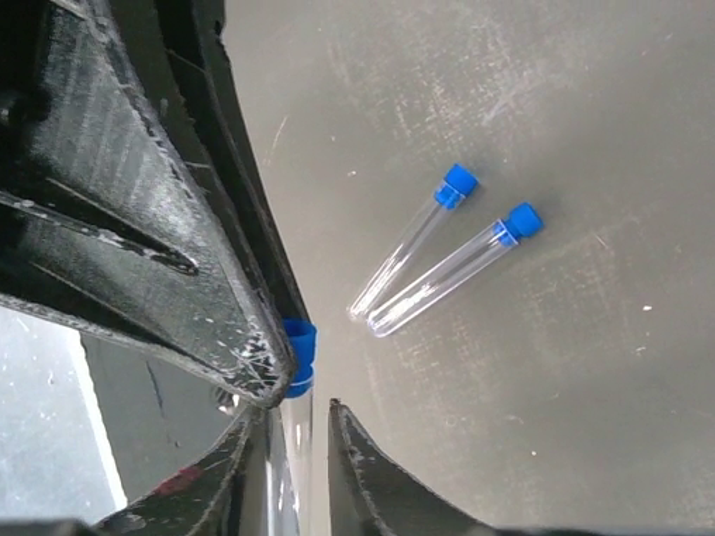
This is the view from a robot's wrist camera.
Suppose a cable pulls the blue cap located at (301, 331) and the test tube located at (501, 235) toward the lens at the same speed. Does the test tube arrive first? No.
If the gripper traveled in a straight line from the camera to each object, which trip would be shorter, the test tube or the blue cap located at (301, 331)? The blue cap.
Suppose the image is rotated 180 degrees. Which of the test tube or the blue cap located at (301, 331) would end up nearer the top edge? The blue cap.
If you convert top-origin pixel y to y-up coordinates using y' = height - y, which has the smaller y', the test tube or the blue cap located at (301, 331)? The blue cap.
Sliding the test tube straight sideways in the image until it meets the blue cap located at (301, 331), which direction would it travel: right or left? Left.
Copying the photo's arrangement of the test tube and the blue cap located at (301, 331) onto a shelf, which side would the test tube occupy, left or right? Right.
